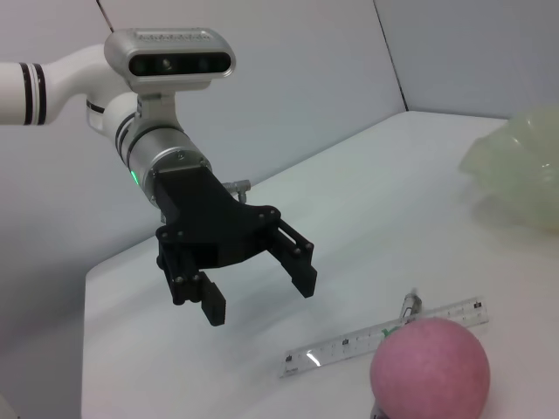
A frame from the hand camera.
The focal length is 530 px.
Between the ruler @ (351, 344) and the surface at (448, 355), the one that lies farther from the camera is the ruler @ (351, 344).
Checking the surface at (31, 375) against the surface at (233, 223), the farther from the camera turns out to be the surface at (31, 375).
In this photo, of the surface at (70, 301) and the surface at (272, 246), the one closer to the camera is the surface at (272, 246).
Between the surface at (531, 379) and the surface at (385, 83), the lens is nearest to the surface at (531, 379).
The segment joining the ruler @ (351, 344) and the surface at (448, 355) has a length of 0.132 m.
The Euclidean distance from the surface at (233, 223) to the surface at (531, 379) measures 0.210 m.
